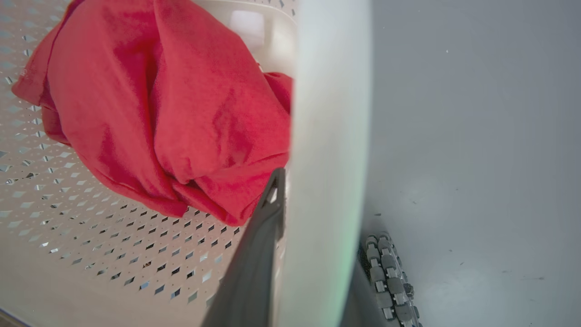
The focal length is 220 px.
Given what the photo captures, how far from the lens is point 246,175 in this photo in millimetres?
174

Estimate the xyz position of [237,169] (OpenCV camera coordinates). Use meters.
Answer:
(-0.038, 0.005, 0.171)

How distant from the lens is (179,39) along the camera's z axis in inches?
5.55

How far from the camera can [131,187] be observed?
0.579 feet

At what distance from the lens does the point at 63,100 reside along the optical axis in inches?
6.38

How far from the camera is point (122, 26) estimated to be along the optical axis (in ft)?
0.480

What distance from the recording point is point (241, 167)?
0.170 metres

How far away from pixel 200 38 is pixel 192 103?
4.3 cm

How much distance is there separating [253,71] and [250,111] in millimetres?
28

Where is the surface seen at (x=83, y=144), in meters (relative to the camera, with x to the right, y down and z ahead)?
(-0.158, -0.014, 0.171)

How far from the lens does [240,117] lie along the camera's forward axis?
15.8 cm

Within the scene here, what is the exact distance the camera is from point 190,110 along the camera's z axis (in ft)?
0.485

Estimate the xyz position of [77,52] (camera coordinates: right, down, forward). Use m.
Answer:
(-0.146, -0.077, 0.151)

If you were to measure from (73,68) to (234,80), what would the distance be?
0.117m

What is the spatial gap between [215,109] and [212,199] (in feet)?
0.245

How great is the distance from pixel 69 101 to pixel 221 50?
12.2 centimetres

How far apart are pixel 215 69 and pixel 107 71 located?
75 mm

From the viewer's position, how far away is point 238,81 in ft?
0.501
